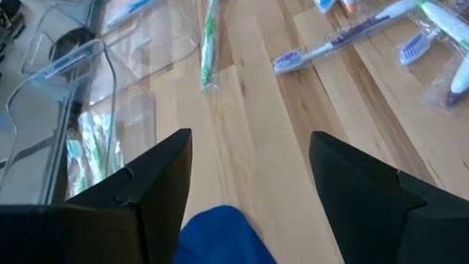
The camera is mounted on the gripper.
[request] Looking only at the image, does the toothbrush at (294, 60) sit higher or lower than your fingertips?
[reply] The toothbrush at (294, 60) is higher in the image.
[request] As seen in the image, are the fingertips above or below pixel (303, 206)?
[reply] In the image, the fingertips are above pixel (303, 206).
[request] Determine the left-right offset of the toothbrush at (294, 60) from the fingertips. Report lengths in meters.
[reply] Should be 0.064m right.
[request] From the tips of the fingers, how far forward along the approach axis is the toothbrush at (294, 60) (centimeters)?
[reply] 23.1cm or so.
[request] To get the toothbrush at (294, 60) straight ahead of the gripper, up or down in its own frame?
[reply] You'd move down.
